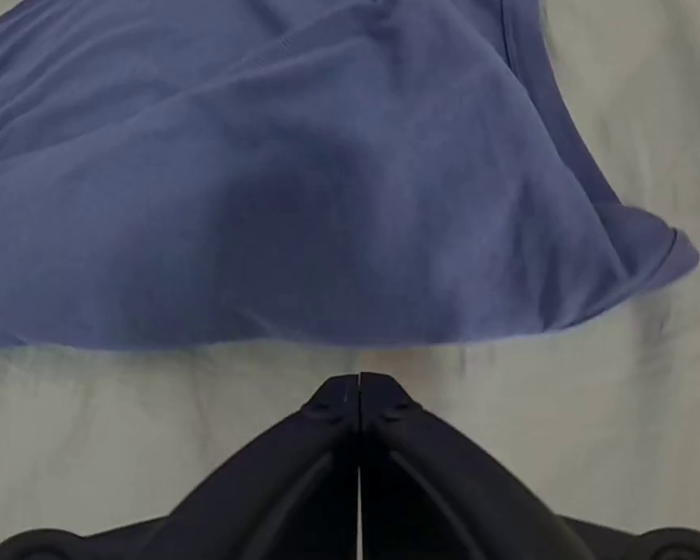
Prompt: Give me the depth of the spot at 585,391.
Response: 13.7 cm

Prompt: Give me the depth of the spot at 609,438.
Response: 13.1 cm

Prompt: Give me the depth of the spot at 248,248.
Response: 17.9 cm

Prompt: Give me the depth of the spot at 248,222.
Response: 18.2 cm

